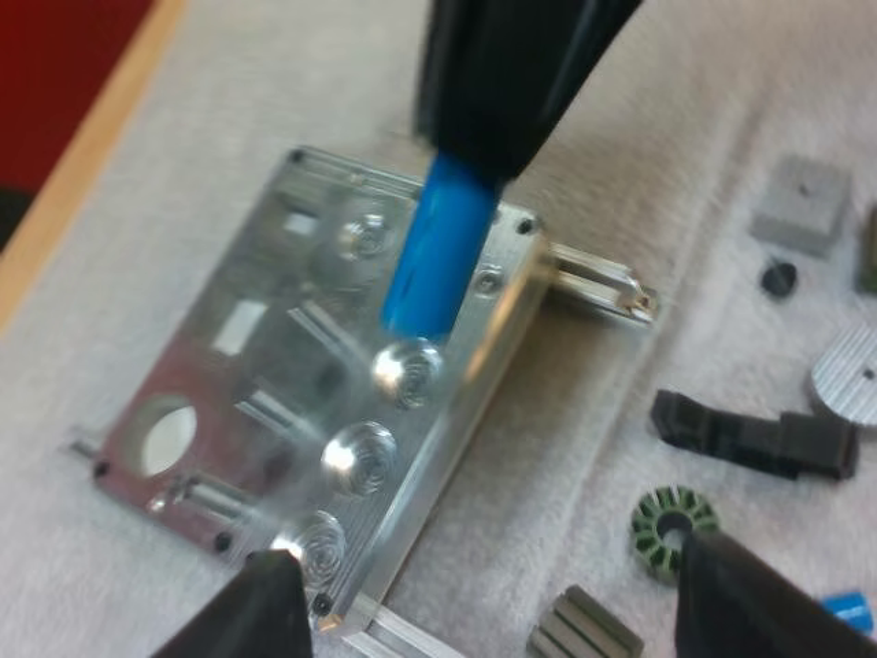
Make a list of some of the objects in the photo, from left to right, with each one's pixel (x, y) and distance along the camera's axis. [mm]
1. silver metal plate: [281, 413], 438 mm
2. blue cylinder: [455, 211], 166 mm
3. black plastic part: [498, 77], 146 mm
4. green gear: [663, 510], 382 mm
5. black plastic part: [732, 603], 87 mm
6. black plastic part: [779, 280], 438 mm
7. black plastic part: [794, 444], 381 mm
8. gray square block: [803, 204], 432 mm
9. silver metal plate: [844, 380], 398 mm

